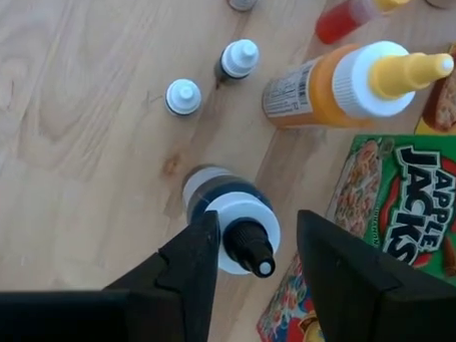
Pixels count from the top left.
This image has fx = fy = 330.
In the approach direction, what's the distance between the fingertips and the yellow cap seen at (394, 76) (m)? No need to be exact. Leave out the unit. 0.01
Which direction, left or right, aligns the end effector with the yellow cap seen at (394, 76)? right
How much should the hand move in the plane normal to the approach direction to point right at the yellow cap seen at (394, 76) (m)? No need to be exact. right: 0.04, up: 0.05
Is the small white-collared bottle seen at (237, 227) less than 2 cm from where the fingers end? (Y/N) Y.
